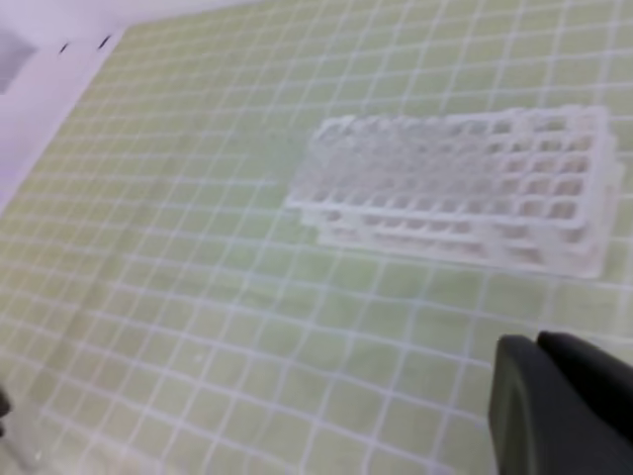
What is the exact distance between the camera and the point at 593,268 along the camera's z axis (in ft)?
1.40

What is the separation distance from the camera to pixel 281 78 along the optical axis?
29.89 inches

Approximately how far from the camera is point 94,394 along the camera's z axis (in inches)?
23.92

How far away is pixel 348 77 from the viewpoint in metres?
0.69

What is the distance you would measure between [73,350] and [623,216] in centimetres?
54.8

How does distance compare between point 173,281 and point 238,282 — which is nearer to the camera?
point 238,282

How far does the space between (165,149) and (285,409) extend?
44.0cm

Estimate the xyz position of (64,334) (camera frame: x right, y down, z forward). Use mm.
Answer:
(-272, 91, 683)

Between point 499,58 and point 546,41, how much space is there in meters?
0.04

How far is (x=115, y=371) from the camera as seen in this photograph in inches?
24.04

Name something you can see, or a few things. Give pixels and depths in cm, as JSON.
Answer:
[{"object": "test tube holder", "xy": [465, 188], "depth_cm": 44.4}]

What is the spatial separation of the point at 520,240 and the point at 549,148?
2.66 inches

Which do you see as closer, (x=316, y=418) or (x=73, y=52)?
(x=316, y=418)

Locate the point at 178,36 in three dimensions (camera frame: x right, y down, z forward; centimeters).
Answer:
(-20.3, -34.9, 96.9)

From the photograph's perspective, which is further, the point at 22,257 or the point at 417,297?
the point at 22,257

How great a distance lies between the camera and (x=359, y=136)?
1.729 ft

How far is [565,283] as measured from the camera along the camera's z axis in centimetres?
43.6

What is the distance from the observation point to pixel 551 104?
53.2 centimetres
